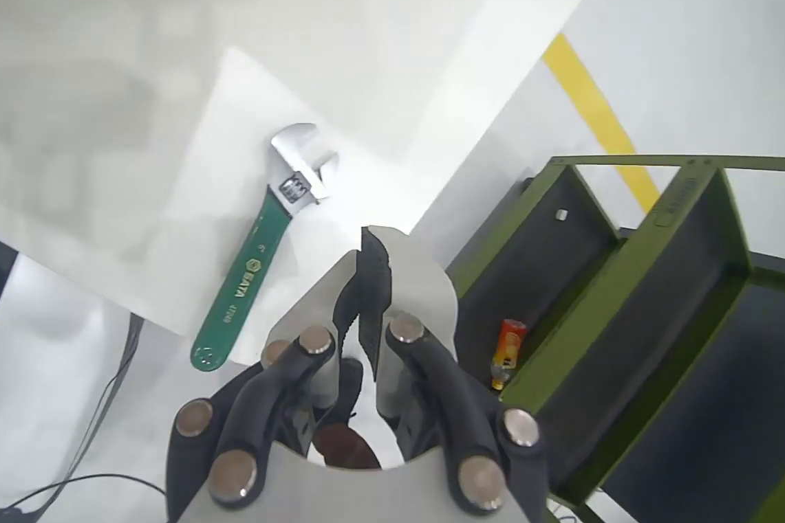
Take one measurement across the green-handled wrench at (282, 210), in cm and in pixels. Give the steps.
True size ≈ 14.5 cm
Opposite edges: (226, 360), (315, 125)
Size in pixels = √((315 − 226)² + (360 − 125)²) = 251 px
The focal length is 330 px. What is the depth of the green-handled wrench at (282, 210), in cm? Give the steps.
Depth = focal length × true size / size in pixels = 330 × 14.5 / 251 = 19.1 cm
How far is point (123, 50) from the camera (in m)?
0.153
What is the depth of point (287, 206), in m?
0.184
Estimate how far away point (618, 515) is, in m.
1.535
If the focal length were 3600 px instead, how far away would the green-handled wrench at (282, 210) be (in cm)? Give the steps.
Depth = focal length × true size / size in pixels = 3600 × 14.5 / 251 = 208.0 cm
